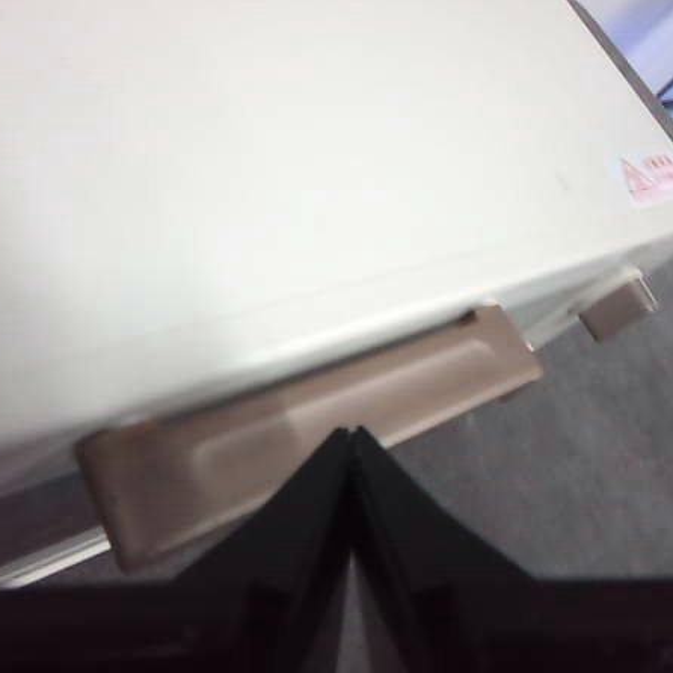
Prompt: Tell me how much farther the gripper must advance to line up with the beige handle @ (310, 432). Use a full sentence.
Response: In the gripper's forward direction, the gap from the tips to the beige handle @ (310, 432) measures 4.4cm.

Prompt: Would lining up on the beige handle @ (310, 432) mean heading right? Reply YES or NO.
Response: NO

